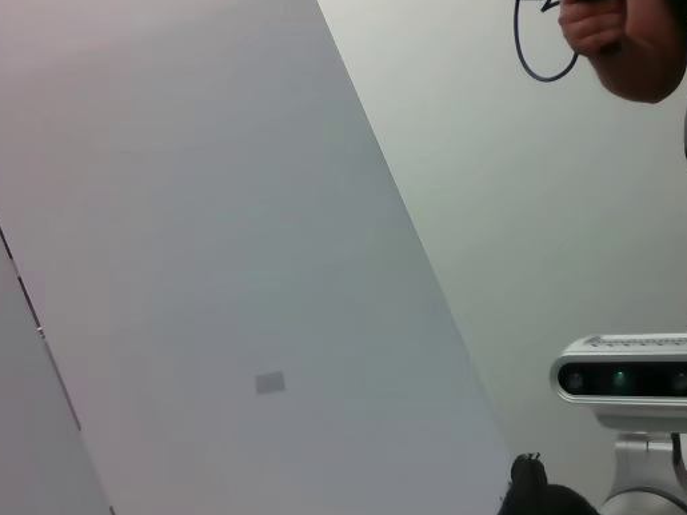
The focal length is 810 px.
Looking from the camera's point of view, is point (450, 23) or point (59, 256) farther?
point (450, 23)

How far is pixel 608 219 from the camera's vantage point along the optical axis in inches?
70.48

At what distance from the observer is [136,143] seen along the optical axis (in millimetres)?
906

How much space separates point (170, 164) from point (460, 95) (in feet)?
3.471

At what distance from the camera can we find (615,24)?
2.892ft

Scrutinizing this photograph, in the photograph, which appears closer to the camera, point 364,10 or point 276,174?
point 276,174

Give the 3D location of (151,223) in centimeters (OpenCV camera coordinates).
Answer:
(-21.1, -3.8, 89.9)

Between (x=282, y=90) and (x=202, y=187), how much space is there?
141mm

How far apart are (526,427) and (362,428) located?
102.6cm

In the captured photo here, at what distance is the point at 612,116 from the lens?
1793 millimetres

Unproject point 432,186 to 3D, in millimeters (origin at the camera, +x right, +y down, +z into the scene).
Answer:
(202, -162, 1829)

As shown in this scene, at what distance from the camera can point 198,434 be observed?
0.881 meters

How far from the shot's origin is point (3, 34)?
3.016 feet

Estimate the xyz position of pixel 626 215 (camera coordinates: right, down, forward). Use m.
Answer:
(0.622, -0.093, 1.787)

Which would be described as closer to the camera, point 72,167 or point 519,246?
point 72,167

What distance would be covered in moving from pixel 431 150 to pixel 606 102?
1.301 ft

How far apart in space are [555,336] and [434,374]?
994 mm

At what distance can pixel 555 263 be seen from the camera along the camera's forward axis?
1.803m

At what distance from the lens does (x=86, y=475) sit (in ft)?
2.837

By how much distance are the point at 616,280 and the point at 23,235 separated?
4.284 ft

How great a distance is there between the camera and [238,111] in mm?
907
